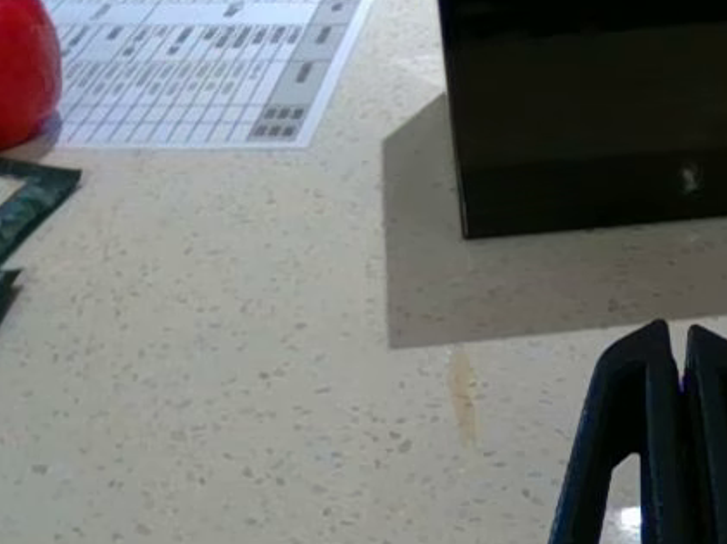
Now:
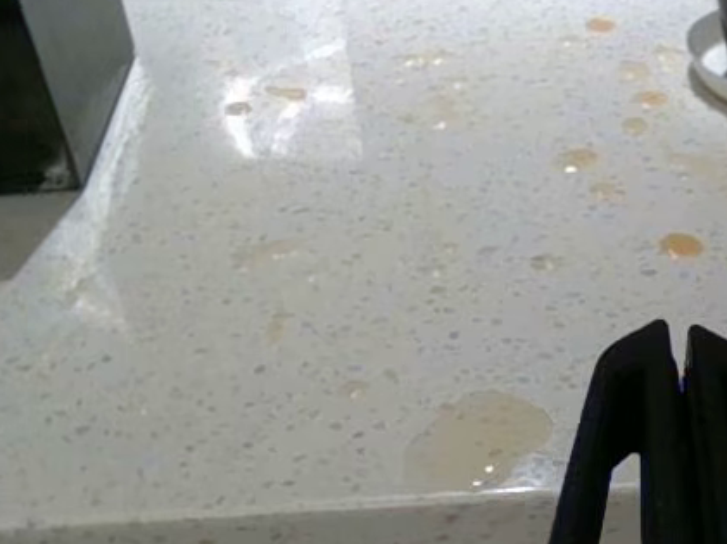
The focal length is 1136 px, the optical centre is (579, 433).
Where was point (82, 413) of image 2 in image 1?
out of view
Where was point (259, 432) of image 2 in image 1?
out of view
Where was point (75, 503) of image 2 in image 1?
out of view
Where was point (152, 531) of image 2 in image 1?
out of view
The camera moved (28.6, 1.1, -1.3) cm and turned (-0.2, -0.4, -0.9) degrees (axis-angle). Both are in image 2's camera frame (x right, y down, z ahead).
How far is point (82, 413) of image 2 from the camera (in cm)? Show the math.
In image 1: out of view, so can't triangulate
Depth by eye: about 34.9 cm
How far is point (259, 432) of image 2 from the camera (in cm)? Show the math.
In image 1: out of view, so can't triangulate
Depth by eye: about 34.1 cm
